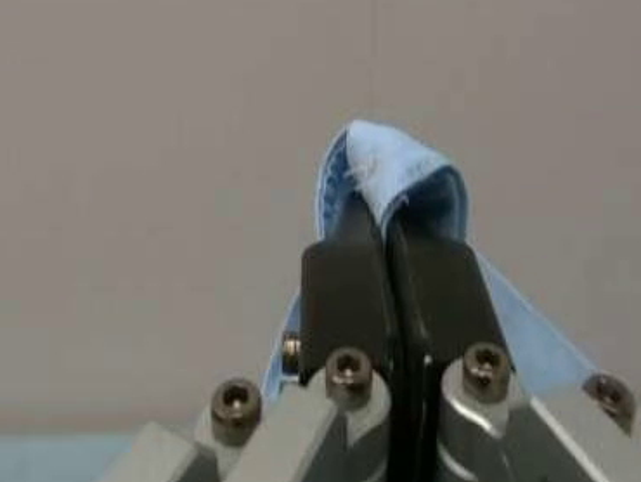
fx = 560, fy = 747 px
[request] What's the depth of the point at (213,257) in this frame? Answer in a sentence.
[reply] The depth is 61.1 cm.
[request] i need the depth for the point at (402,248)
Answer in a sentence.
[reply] It's about 12.5 cm away.
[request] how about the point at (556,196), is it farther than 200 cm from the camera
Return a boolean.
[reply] false
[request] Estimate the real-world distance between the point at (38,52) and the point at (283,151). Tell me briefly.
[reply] roughly 25.2 cm
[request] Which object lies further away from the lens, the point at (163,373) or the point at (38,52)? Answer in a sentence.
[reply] The more distant is the point at (163,373).
